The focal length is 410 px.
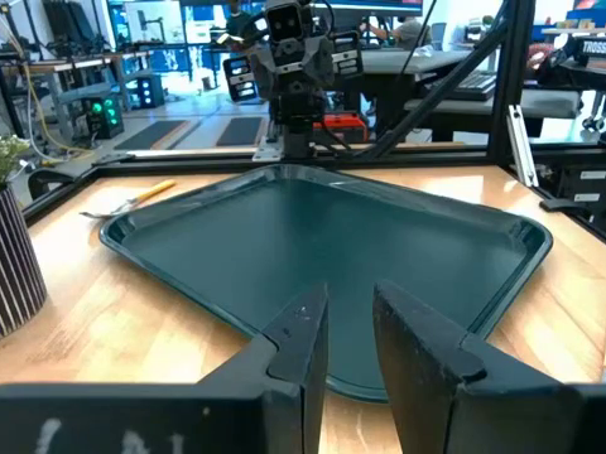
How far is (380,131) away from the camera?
1038 mm

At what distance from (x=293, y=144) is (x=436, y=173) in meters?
0.264

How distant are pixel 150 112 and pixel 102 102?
0.797 m

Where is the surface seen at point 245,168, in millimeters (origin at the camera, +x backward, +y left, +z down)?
(-778, 108, -111)

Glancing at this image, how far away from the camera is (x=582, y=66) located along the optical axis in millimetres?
691

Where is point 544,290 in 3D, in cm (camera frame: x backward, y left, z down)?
(-39.6, -24.1, 6.3)

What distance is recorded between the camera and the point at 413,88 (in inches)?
39.94

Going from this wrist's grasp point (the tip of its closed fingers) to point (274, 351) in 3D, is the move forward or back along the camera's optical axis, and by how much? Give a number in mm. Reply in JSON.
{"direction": "back", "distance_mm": 43}

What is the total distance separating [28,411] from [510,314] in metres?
0.398

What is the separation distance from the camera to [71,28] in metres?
4.475

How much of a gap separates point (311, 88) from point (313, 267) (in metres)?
0.282

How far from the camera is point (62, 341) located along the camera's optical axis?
364mm

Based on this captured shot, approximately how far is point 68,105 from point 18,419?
5267 millimetres

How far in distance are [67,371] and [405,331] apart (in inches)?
13.41

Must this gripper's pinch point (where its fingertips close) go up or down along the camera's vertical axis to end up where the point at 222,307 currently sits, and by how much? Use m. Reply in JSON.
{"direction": "down", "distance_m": 0.057}

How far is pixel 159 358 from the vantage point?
1.108 feet

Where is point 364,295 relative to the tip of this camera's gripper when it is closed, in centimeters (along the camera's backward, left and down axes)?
(-29.4, -4.8, 4.8)

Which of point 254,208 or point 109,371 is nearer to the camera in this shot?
point 109,371

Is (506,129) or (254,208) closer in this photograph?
(254,208)

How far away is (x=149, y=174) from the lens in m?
0.791

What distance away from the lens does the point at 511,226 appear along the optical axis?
497 mm

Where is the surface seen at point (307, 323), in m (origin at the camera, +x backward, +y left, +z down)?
(-0.077, -0.001, 0.018)

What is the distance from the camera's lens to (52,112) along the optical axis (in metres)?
4.403

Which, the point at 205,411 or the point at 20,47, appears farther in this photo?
the point at 20,47

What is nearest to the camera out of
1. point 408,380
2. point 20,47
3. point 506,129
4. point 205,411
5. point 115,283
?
point 205,411

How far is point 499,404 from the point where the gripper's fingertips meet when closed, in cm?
6.3

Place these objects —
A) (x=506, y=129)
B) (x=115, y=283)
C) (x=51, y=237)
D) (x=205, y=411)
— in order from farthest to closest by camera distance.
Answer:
(x=506, y=129)
(x=51, y=237)
(x=115, y=283)
(x=205, y=411)
